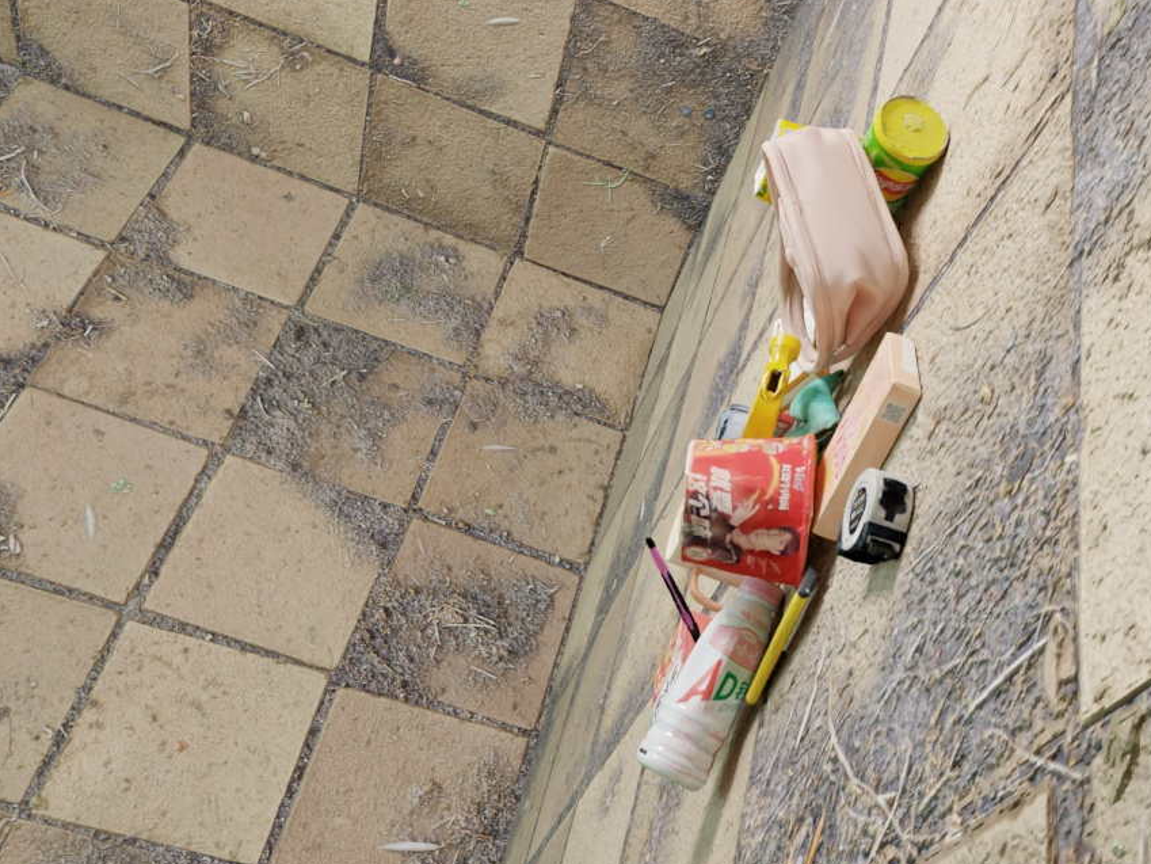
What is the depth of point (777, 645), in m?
1.065
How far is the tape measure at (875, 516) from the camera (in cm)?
89.1
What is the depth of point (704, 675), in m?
1.091
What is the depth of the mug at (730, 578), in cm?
119.4
